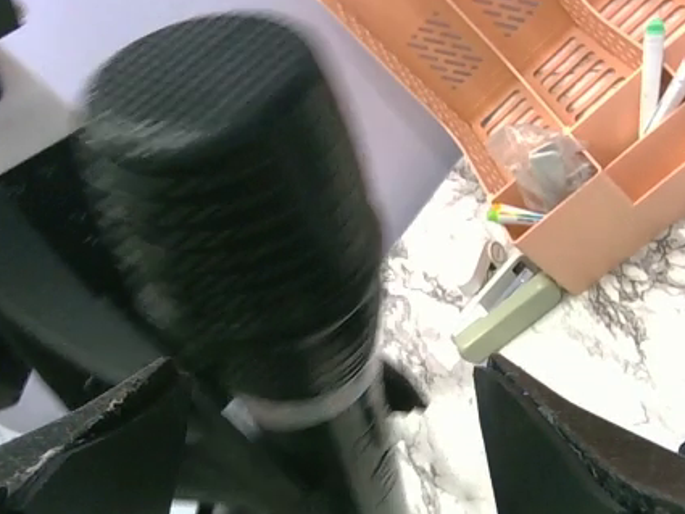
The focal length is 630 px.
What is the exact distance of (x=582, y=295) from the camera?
0.521 metres

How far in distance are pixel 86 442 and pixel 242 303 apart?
32mm

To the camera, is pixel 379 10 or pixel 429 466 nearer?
pixel 429 466

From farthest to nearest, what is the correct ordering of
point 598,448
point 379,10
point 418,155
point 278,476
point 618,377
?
point 418,155 > point 379,10 > point 618,377 > point 278,476 > point 598,448

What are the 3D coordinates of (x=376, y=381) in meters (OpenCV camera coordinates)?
(0.008, 0.028, 0.144)

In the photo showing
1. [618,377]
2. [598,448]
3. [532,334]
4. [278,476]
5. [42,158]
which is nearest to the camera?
[598,448]

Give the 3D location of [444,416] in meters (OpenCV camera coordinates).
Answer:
(0.093, 0.146, 0.570)

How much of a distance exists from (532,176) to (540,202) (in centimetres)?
4.1

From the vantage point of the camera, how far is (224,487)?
161 mm

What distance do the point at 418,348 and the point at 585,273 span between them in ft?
0.657

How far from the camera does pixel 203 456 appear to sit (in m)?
0.158

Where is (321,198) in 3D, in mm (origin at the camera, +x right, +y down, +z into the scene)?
(-3, -9, 100)

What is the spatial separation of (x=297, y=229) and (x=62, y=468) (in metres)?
0.048

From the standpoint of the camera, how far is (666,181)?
463 millimetres

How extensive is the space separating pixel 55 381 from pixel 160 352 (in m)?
0.039

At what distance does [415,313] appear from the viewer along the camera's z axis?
2.233 ft

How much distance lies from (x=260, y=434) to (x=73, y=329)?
5.6 cm

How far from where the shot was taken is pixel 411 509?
21.31 inches

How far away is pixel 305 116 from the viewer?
3.61 inches

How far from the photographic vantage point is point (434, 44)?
0.708 m

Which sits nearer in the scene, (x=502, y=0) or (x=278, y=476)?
(x=278, y=476)

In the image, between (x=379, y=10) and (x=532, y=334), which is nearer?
(x=532, y=334)

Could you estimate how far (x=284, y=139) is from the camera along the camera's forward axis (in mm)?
90
